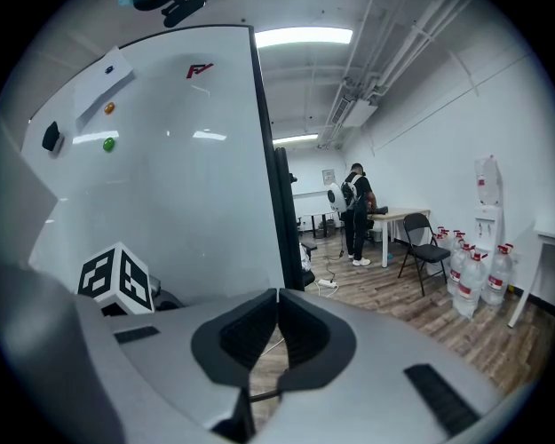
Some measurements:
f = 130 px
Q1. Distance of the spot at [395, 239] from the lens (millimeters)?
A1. It's 2497 millimeters away.

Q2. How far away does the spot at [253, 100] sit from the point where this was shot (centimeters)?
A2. Maybe 23.3 centimeters.

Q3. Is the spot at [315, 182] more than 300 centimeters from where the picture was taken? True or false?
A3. True.

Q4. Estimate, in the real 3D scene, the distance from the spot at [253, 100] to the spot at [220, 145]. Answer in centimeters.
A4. I get 13.3 centimeters.

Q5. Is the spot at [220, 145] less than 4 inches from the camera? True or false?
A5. False.

